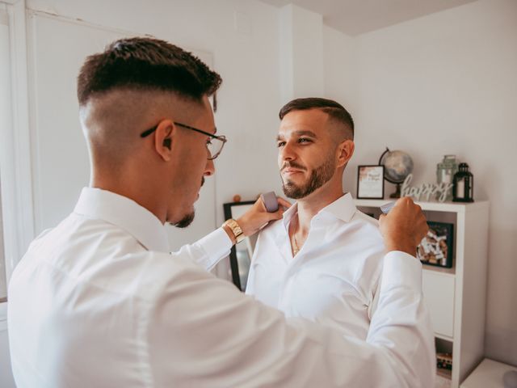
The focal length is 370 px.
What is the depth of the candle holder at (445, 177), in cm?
267.8
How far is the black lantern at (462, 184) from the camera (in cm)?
256.2
